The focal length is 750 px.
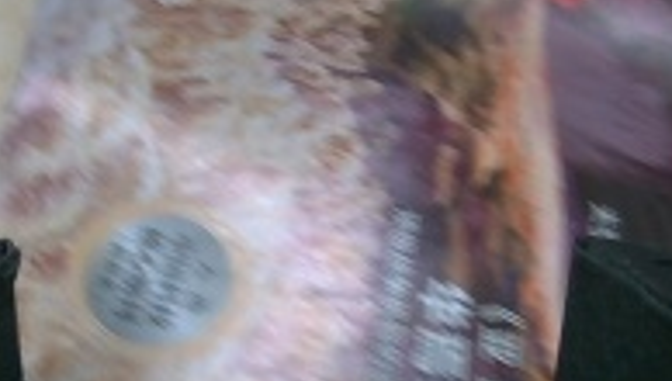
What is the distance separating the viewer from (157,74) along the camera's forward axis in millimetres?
147

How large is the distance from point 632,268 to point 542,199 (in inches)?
2.07

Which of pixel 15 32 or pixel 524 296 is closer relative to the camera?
pixel 524 296

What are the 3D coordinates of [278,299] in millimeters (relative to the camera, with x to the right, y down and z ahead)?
(-10, 19, 129)

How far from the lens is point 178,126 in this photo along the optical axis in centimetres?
14.4

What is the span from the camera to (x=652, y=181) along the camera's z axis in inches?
5.66

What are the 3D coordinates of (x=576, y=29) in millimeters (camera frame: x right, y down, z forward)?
(48, -32, 162)

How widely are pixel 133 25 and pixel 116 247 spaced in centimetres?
4.9

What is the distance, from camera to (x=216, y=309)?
127 millimetres

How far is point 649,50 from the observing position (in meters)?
0.161

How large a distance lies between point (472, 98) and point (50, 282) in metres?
0.086

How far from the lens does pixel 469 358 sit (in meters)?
0.121

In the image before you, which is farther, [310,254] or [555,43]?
[555,43]

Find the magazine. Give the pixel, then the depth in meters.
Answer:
[465, 122], 0.147 meters

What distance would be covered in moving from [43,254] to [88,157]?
0.022m

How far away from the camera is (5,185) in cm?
13.5

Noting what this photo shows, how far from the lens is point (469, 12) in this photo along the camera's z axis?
161mm

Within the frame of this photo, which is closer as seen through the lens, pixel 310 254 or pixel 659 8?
pixel 310 254
